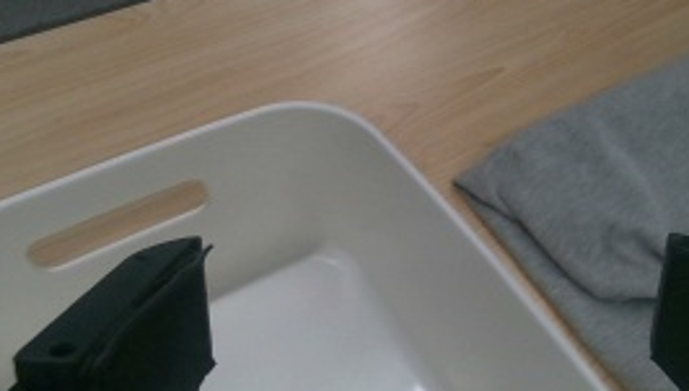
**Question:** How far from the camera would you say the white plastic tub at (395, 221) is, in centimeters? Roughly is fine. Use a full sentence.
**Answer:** The camera is separated from the white plastic tub at (395, 221) by 23 centimeters.

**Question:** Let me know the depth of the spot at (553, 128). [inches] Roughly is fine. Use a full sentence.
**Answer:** The spot at (553, 128) appears at a camera distance of 12 inches.

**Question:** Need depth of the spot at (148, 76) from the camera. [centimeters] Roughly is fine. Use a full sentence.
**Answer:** The depth of the spot at (148, 76) is 38 centimeters.

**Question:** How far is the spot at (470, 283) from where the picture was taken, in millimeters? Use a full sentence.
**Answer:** The camera is separated from the spot at (470, 283) by 198 millimeters.

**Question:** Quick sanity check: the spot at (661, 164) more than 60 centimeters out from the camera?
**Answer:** no

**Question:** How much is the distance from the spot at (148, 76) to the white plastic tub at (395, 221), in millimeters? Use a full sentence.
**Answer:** The direct distance between the spot at (148, 76) and the white plastic tub at (395, 221) works out to 228 millimeters.

